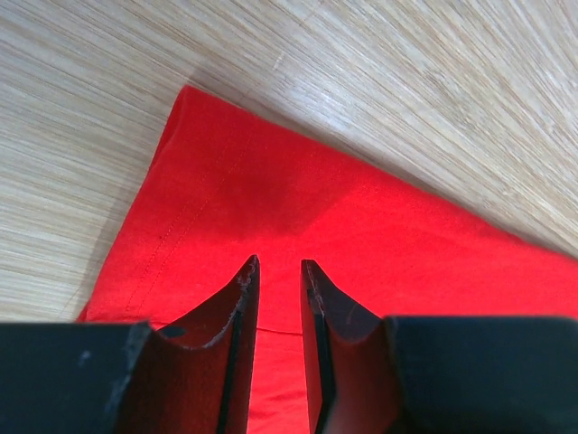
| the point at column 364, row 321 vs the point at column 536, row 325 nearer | The point at column 536, row 325. |
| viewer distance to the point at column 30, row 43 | 10.1 cm. |
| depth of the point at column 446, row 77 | 13.8 cm. |
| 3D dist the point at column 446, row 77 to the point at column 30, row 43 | 14.2 cm. |
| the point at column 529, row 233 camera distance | 22.0 cm. |
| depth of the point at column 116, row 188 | 13.6 cm. |
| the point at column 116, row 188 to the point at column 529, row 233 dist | 23.4 cm. |
